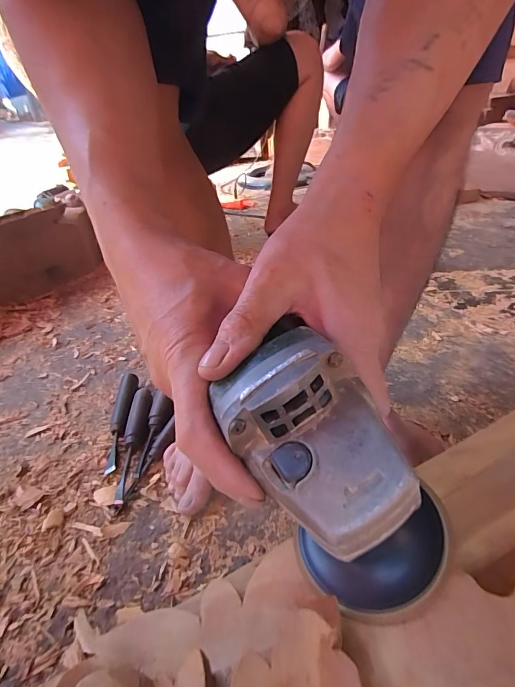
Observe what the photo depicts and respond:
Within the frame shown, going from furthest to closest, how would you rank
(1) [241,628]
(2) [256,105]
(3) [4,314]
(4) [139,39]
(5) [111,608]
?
(2) [256,105]
(3) [4,314]
(5) [111,608]
(4) [139,39]
(1) [241,628]

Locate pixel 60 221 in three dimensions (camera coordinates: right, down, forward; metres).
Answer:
(-0.499, -0.311, 0.965)

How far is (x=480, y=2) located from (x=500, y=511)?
287 mm

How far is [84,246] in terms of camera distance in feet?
3.622

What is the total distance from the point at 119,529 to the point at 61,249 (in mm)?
822

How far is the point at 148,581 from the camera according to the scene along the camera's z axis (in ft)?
1.265

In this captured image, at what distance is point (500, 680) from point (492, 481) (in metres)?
0.133

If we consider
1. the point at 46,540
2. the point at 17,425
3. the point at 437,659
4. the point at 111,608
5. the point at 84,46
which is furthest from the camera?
the point at 17,425

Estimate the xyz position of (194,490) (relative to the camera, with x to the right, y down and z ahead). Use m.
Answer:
(-0.073, 0.171, 0.442)

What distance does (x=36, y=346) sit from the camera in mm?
781

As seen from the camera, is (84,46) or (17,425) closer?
(84,46)

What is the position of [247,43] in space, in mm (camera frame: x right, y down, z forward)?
(-29, -875, 1110)

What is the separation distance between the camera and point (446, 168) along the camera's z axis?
0.328 metres

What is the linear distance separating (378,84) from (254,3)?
0.822 metres

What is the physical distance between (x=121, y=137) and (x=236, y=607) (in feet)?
0.916

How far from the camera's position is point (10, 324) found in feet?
2.746

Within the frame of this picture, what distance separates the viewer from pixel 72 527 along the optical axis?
1.443 feet

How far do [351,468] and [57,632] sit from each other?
1.209 ft

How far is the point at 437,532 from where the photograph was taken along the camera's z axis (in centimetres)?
19.1

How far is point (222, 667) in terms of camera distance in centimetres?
18.1

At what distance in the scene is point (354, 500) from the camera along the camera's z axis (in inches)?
5.90

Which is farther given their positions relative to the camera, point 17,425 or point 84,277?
point 84,277
